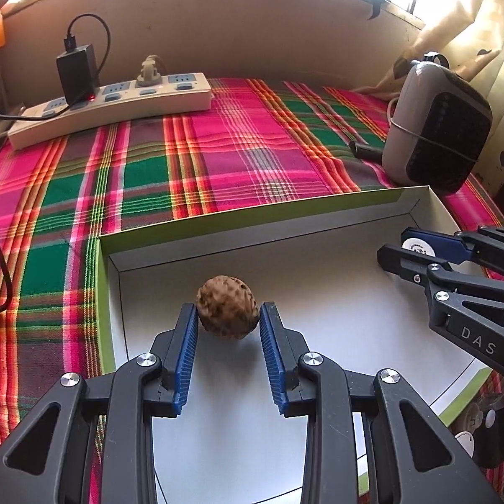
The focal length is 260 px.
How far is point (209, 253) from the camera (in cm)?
14.9
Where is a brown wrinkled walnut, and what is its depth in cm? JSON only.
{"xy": [226, 304], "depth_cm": 10.3}
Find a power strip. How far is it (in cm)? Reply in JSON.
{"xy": [184, 93], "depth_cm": 24.0}
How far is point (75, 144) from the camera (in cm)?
22.2
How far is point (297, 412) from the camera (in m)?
0.063
